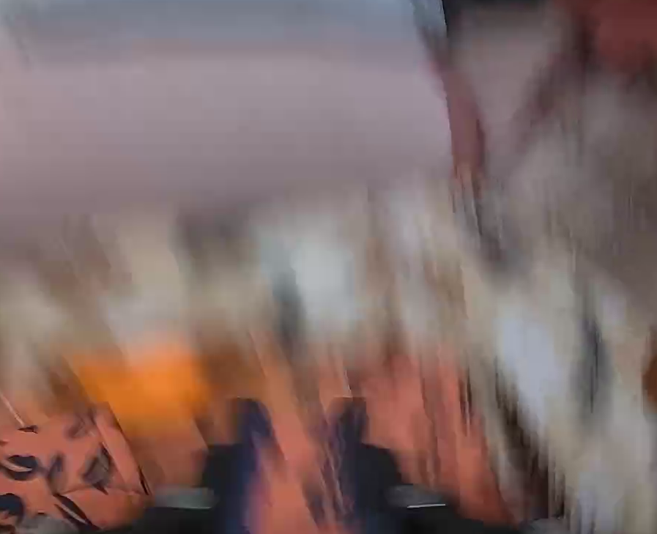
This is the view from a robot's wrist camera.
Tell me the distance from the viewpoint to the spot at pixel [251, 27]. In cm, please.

52.6 centimeters.

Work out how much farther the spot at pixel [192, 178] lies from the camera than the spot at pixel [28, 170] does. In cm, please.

9.8 centimeters.

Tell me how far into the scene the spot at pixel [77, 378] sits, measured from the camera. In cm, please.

28.1 centimeters.

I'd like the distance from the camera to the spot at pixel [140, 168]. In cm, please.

44.7 centimeters.

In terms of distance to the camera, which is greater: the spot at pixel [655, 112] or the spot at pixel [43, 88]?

The spot at pixel [655, 112].

